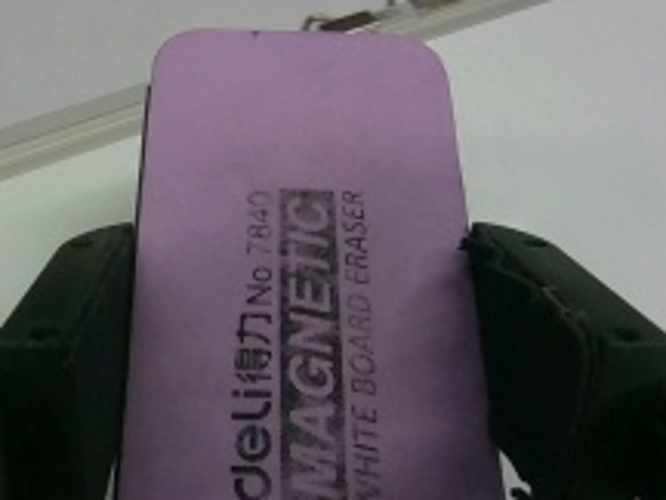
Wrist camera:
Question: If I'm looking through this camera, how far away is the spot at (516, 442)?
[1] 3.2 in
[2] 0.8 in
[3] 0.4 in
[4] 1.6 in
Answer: 1

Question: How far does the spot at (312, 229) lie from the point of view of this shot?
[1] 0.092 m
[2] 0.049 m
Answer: 1

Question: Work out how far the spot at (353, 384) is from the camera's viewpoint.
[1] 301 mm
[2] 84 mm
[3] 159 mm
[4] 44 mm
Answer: 2

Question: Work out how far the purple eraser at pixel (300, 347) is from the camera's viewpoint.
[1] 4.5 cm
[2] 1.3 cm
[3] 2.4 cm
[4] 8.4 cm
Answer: 4

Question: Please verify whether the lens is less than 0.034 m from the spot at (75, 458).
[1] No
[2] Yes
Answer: 1

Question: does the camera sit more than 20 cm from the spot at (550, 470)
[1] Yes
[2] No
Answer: 2

